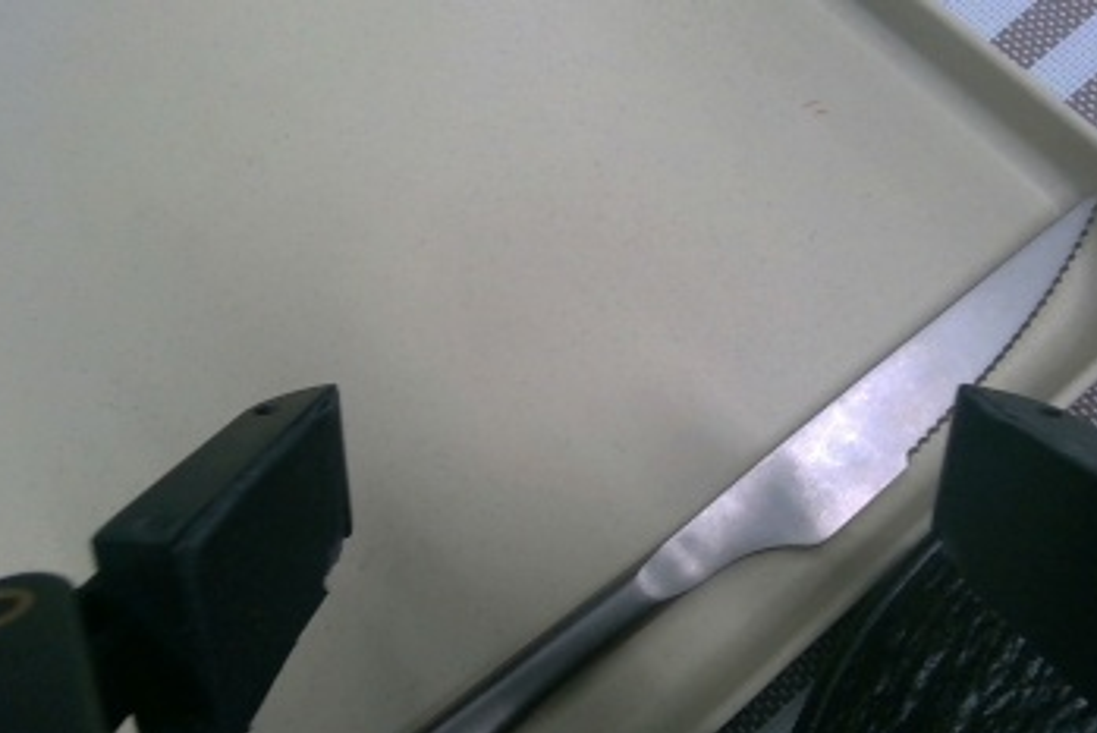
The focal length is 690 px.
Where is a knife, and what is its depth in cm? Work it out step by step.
Pixel: (806, 489)
Endpoints: (746, 472), (805, 546)
Size in pixels = √((805 - 746)² + (546 - 472)²) = 95 px
Physical size ≈ 1.9 cm
Distance from the camera = focal length × physical size / size in pixels = 690 × 1.9 / 95 = 13.8 cm
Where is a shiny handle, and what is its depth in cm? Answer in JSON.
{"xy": [491, 709], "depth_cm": 14.1}
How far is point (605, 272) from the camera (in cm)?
16.2
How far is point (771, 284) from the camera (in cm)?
15.7
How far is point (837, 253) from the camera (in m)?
0.16
